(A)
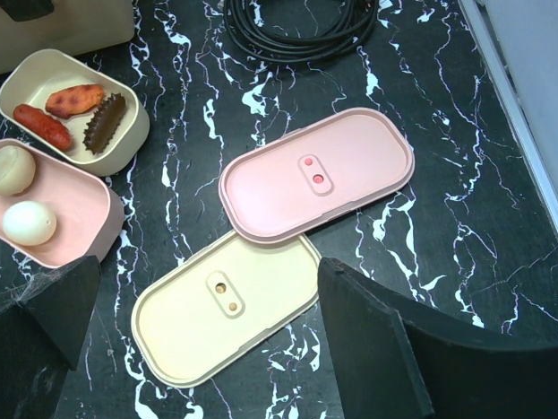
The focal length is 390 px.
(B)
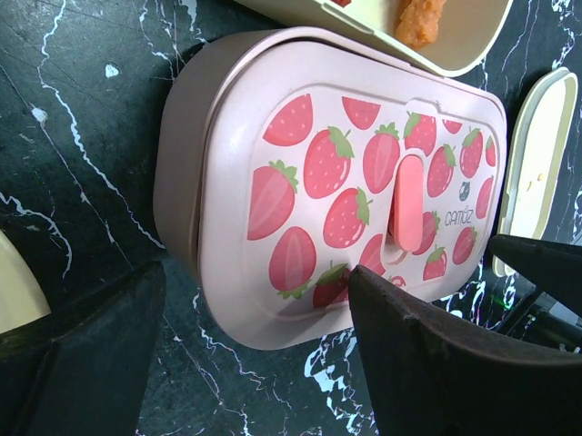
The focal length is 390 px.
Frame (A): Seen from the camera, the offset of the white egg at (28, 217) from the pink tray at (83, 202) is 0.042 meters to the left, 0.017 meters down and 0.039 meters back.
